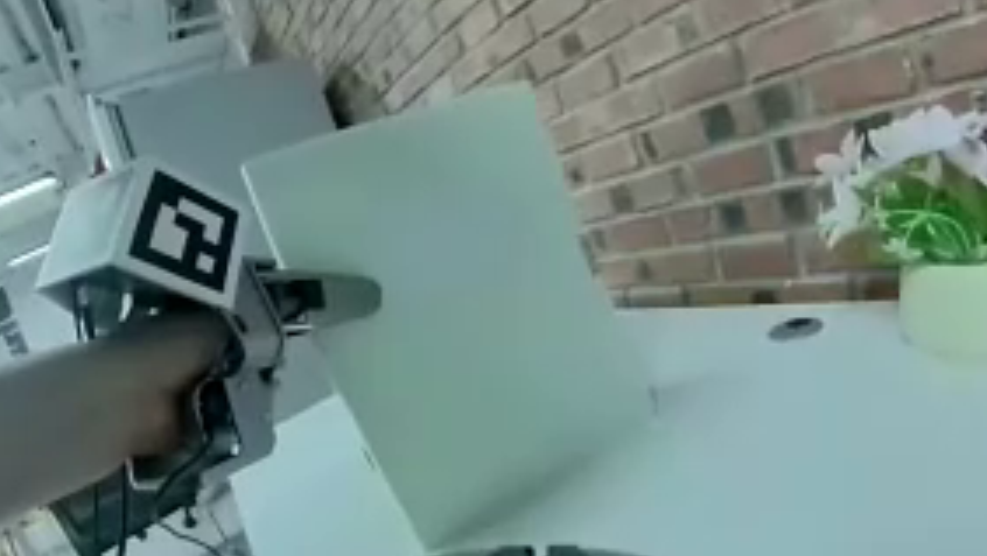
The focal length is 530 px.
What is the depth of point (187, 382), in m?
0.234
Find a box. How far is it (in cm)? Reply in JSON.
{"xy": [449, 309], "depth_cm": 39.5}
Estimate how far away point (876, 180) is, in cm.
37.8
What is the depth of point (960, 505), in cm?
23.6
